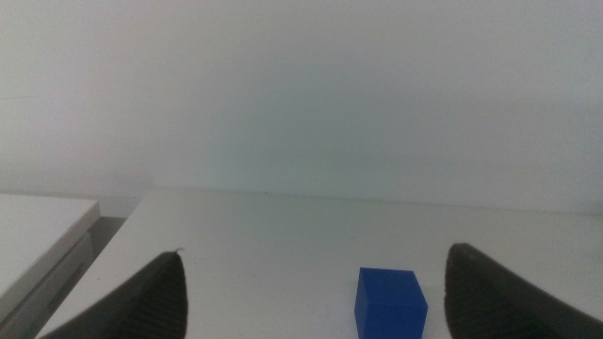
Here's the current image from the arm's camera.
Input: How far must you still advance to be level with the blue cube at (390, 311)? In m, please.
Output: 0.186 meters
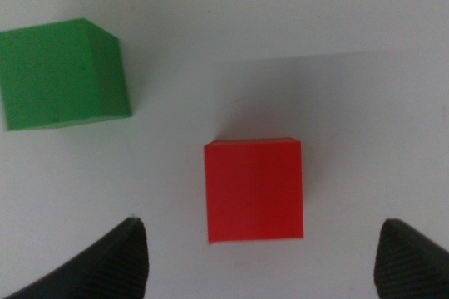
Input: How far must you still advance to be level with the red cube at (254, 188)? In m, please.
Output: 0.067 meters
